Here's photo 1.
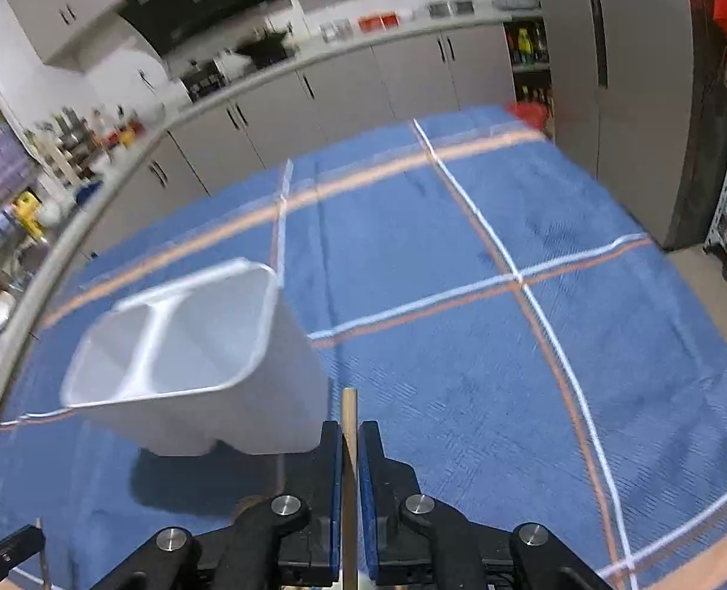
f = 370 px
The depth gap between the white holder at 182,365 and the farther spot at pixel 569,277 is 5.0 centimetres.
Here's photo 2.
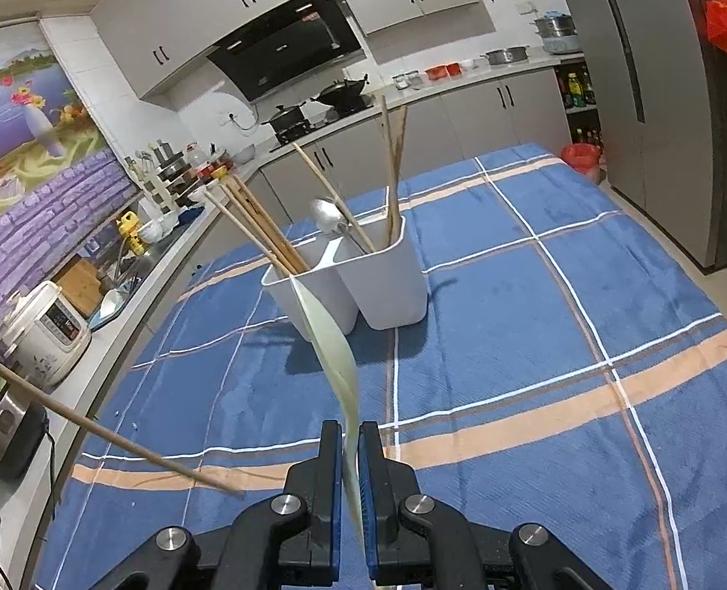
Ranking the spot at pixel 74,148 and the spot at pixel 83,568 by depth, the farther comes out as the spot at pixel 74,148.
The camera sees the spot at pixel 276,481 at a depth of 28.5 centimetres.
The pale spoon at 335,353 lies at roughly 12.8 centimetres from the camera.
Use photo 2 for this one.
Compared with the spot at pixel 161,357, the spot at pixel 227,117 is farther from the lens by 191.5 centimetres.
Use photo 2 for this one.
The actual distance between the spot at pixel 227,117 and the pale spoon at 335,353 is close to 292.1 centimetres.
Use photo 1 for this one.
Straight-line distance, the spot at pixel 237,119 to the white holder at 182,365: 199.1 centimetres.
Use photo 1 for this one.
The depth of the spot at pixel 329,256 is 32.4 centimetres.
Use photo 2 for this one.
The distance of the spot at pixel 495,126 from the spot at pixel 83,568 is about 251.2 centimetres.
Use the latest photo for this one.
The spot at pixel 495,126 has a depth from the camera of 200.5 centimetres.
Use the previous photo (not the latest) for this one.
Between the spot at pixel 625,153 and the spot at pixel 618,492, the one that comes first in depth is the spot at pixel 618,492.
